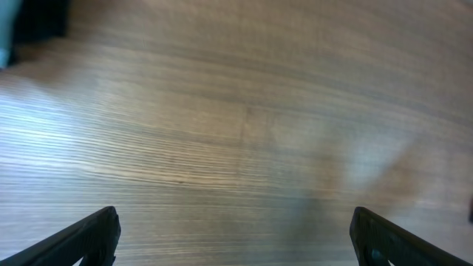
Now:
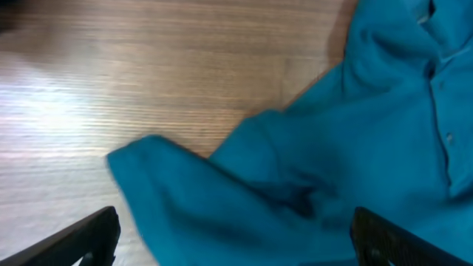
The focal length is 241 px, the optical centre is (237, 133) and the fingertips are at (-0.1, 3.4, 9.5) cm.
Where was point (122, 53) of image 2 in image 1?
[116, 88]
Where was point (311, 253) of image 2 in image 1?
out of view
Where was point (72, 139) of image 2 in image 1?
[61, 152]
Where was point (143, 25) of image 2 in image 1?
[137, 69]
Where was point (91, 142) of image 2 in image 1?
[77, 156]
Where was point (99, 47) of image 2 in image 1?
[99, 82]
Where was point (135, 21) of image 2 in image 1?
[131, 66]
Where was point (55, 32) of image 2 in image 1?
[66, 66]
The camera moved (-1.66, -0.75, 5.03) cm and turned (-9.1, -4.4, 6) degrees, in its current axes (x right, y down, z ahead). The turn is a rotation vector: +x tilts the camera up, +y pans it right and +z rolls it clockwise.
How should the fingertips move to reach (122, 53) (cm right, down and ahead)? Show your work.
Same point in image 1: (116, 88)
Lens distortion: small
Without the rotation = (116, 88) rotated by (9.1, 4.4, -6) degrees = (128, 62)
Shift in y = 62 - 53 = 9 px, too small to triangulate
Depth ≈ 19.7 cm
Right of the camera = (x - centre x) × depth / focal length = (122 - 237) × 19.7 / 241 = -9.4 cm
Down from the camera = (y - centre y) × depth / focal length = (53 - 133) × 19.7 / 241 = -6.5 cm
From the fingertips = (right, down, depth) - fingertips = (-9.4, -6.5, 19.7) - (-0.1, 3.4, 9.5) = (-9.3, -9.9, 10.2) cm
Between the fingers? no
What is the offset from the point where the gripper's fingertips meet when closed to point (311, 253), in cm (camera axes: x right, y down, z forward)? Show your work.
Same point in image 1: out of view, so can't triangulate
Depth ≈ 22.8 cm
Right of the camera ≈ 7.1 cm
Down from the camera ≈ 11.5 cm
From the fingertips = (right, down, depth) - fingertips = (7.1, 11.5, 22.8) - (-0.1, 3.4, 9.5) = (7.2, 8.1, 13.3) cm
Between the fingers? no
